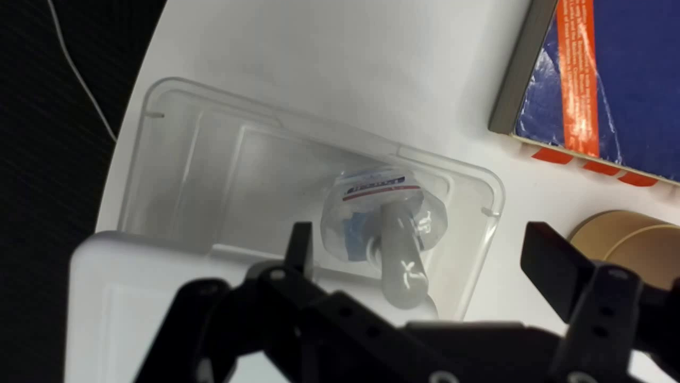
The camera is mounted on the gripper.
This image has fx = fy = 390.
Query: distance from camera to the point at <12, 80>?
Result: About 1008 mm.
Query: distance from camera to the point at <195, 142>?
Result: About 319 mm.
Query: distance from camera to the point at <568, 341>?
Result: About 80 mm.
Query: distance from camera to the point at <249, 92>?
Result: About 315 mm.
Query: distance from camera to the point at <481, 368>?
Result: About 83 mm.
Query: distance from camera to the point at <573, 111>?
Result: About 277 mm.
